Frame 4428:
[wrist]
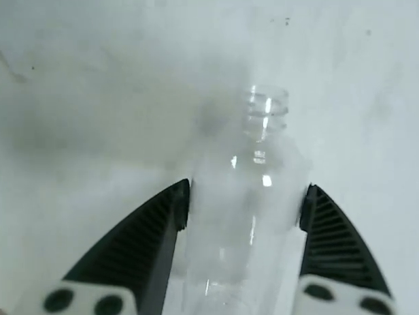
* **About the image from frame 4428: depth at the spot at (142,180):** 135 millimeters
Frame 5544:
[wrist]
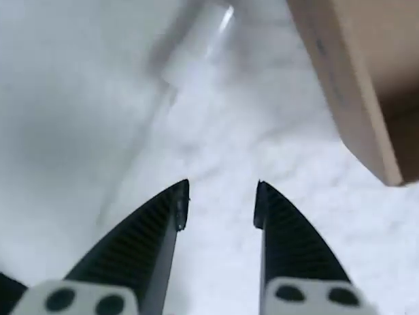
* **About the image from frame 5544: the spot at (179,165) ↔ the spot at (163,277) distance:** 80 millimeters
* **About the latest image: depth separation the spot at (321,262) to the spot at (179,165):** 83 millimeters
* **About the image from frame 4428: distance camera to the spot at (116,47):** 115 millimeters
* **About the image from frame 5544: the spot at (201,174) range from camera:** 175 millimeters
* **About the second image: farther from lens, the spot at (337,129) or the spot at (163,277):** the spot at (337,129)
